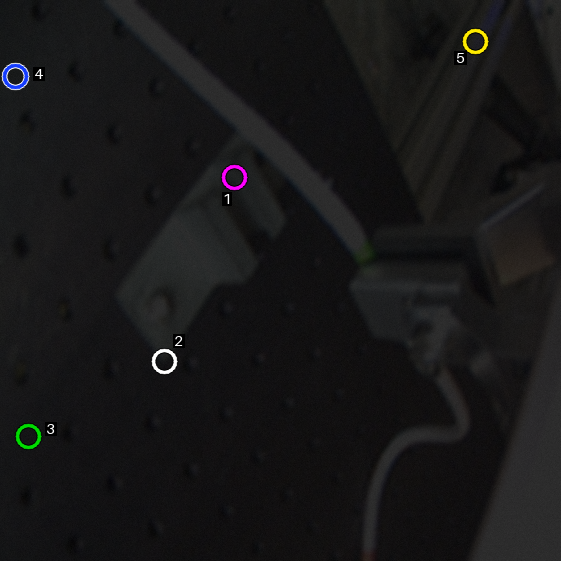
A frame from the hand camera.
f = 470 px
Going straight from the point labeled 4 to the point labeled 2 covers 10.2 cm.
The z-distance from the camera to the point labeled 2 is 18.5 cm.
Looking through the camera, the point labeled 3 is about 15.2 cm away.
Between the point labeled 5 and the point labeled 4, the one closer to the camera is the point labeled 4.
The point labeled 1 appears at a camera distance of 18.0 cm.
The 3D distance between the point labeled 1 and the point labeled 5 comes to 30.1 cm.
